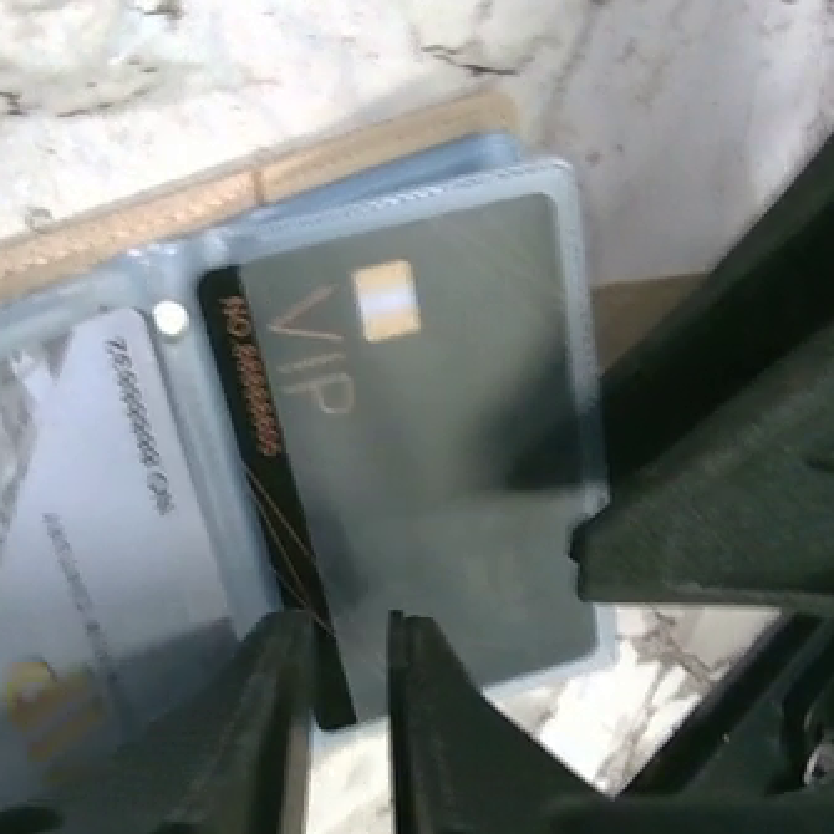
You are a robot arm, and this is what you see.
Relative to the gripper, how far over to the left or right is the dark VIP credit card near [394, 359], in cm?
Right: 0.7 cm
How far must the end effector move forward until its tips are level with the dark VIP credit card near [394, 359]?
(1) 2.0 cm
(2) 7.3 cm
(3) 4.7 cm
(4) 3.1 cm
(4) 3.1 cm
